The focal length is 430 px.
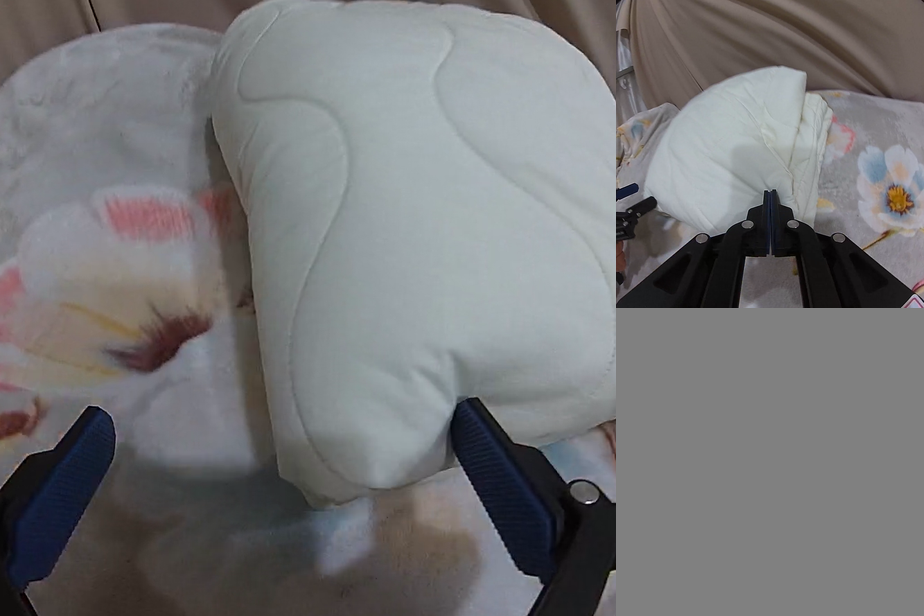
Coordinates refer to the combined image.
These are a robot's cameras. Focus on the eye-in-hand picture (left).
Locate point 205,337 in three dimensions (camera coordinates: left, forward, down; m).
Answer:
(0.051, 0.209, 0.015)

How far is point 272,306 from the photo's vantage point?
0.125 metres

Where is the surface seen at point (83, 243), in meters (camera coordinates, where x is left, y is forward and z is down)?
(0.137, 0.234, -0.039)

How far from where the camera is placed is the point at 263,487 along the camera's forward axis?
0.513 feet

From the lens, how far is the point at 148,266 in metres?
0.231

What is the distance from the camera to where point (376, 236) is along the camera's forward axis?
11.3 centimetres

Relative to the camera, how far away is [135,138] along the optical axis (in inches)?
11.47

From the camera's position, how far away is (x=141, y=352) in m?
0.196

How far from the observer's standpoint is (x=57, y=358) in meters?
0.185

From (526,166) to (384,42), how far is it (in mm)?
81

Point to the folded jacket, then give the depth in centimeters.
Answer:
(433,248), 11.0 centimeters

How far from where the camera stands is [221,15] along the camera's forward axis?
357mm

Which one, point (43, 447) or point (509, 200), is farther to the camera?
point (43, 447)

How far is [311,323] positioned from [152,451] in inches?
3.84

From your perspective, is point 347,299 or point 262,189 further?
point 262,189

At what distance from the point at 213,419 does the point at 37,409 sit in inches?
3.32

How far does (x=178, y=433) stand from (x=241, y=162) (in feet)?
0.378

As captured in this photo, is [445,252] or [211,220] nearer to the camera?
[445,252]
